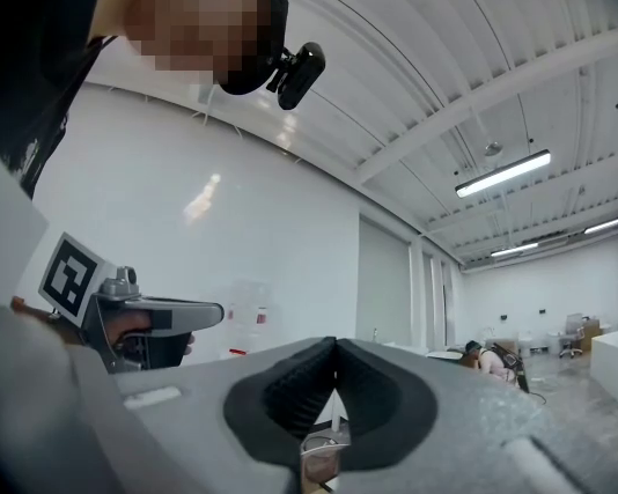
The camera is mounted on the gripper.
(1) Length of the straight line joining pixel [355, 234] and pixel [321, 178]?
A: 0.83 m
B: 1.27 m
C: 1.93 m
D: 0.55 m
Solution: A
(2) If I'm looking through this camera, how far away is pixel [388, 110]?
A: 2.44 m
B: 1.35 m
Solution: B
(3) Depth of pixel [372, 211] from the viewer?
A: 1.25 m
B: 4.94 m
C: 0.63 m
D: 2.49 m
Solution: D
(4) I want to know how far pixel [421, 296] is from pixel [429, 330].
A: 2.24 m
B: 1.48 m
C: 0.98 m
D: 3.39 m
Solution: C
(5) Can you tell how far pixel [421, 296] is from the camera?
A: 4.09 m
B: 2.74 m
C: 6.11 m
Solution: B
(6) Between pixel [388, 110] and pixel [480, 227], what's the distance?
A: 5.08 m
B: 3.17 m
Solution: B
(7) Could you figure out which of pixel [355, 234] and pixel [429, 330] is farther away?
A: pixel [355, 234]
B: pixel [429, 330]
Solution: B
